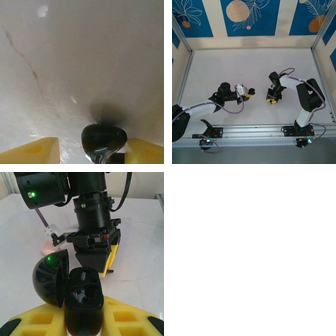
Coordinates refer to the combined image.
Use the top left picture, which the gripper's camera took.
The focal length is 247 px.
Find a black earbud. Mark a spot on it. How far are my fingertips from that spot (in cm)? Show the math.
Where the fingertips would meet: at (92, 149), depth ≈ 9.4 cm
Black earbud: at (104, 142), depth ≈ 8.3 cm
Ahead = object depth − fingertip depth = 8.3 − 9.4 = -1.1 cm
Right of the fingertips ≈ 0.4 cm
Down from the fingertips ≈ -0.6 cm
Total distance = √(ahead² + right² + down²) = √((-1.1)² + 0.4² + (-0.6)²) = 1.3 cm
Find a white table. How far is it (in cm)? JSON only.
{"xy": [78, 5], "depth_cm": 6.1}
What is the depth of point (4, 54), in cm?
8.1
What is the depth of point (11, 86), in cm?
9.3
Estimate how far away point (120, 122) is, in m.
0.092
